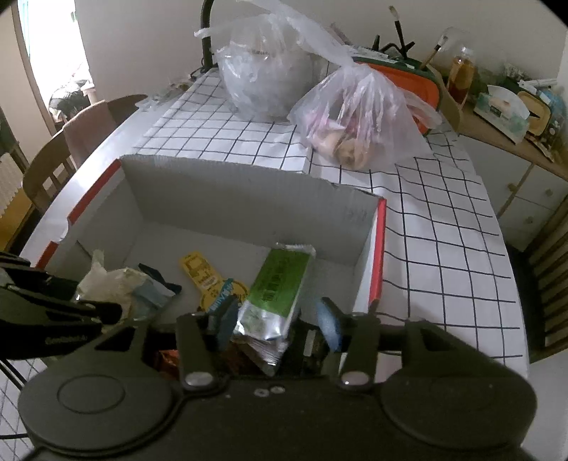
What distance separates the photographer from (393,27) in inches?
20.43

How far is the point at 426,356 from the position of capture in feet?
0.198

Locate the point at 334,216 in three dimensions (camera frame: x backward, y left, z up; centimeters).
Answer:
(-23.2, -4.9, 2.2)

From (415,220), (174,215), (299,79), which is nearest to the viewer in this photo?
(174,215)

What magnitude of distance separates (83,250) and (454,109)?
28.23 inches

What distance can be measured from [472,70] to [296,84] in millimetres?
478

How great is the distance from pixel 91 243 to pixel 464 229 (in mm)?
471

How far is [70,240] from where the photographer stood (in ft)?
0.647

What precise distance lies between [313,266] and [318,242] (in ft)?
0.100

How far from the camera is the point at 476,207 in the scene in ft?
1.112

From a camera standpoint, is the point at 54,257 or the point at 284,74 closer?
the point at 54,257

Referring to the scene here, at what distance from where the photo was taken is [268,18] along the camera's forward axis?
36.8 cm

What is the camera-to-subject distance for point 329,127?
1.173ft

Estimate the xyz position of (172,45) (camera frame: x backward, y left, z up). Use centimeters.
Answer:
(-64.9, 35.5, 65.2)

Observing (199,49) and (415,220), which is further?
(199,49)

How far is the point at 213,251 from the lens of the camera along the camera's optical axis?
0.970ft

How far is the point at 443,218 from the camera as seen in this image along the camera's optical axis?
0.326 meters
